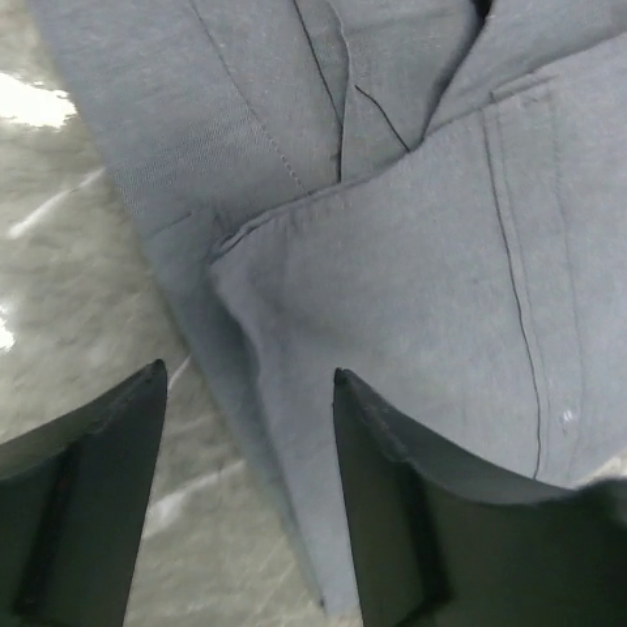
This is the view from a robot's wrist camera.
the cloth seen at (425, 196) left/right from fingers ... 71 millimetres to the right
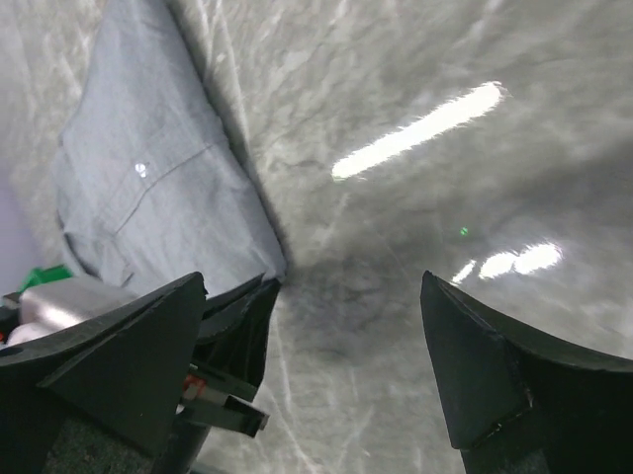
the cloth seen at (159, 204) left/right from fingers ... 131 millimetres to the left
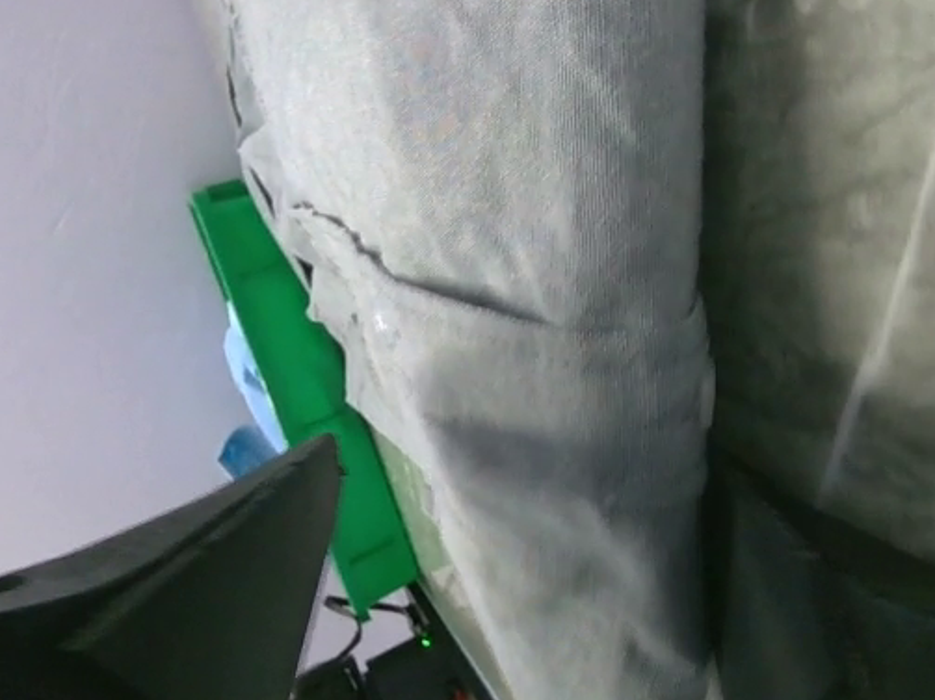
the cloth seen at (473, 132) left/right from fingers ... 4 millimetres to the left
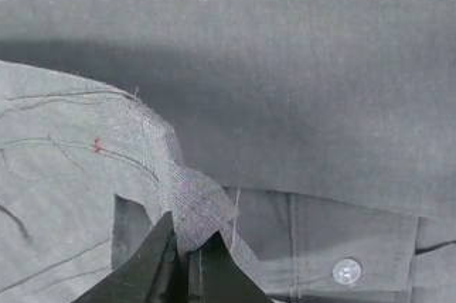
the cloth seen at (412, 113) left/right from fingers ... 87 millimetres to the right
